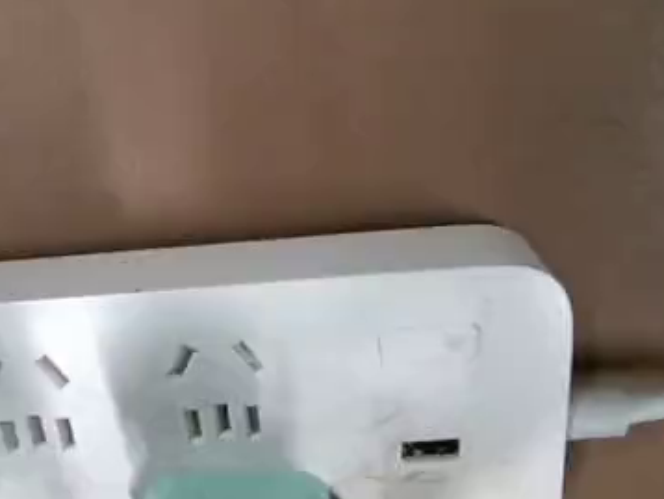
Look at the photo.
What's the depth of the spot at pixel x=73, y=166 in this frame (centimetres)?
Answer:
15.8cm
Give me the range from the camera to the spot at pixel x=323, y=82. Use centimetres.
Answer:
15.6cm
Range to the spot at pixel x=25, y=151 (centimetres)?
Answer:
15.7cm
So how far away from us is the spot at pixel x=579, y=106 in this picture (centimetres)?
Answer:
16.2cm
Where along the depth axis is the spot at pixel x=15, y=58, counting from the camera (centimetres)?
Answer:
15.0cm
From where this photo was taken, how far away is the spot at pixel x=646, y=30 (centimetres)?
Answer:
15.7cm
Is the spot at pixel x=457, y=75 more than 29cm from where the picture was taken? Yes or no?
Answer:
no
